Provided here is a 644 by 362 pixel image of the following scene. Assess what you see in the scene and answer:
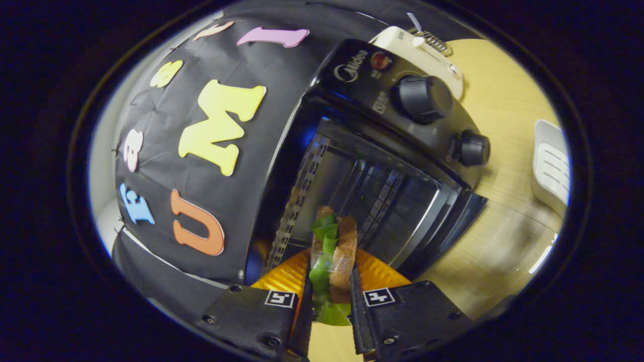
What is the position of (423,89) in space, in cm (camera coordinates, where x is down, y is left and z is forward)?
(-5.6, -5.2, 5.8)

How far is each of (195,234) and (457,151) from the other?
2.869 ft

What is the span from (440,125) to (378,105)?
50mm

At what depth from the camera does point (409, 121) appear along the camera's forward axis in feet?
0.25

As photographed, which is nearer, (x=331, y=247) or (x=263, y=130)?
(x=331, y=247)

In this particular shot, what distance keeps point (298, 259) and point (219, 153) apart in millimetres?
527

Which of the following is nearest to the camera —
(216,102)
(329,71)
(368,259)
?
(329,71)

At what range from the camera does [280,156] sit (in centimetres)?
8.3

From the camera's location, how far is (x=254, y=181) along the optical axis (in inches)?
19.80

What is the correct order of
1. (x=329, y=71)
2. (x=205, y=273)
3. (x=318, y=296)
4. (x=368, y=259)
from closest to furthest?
(x=329, y=71) → (x=318, y=296) → (x=368, y=259) → (x=205, y=273)

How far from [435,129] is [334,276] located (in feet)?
0.42

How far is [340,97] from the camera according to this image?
6.8 centimetres

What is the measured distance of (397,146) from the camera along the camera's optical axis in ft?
0.30

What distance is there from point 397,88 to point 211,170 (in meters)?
0.60

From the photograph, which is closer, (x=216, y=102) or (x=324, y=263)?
(x=324, y=263)

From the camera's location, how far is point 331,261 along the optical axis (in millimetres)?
98

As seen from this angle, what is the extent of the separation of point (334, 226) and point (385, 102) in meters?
0.10

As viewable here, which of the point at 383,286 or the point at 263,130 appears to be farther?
the point at 263,130

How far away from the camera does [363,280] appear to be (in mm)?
77

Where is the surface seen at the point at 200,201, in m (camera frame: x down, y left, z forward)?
(0.076, 0.495, 0.498)

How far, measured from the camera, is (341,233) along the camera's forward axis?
0.11 metres

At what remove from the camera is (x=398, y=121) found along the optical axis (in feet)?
0.25

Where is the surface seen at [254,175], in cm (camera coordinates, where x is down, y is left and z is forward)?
(-3.5, 23.3, 49.7)
